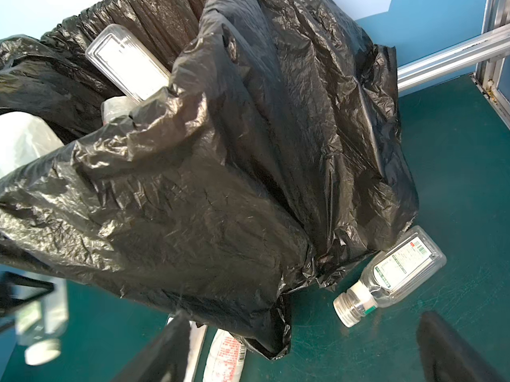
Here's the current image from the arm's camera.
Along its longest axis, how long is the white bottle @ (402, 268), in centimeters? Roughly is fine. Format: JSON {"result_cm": 16}
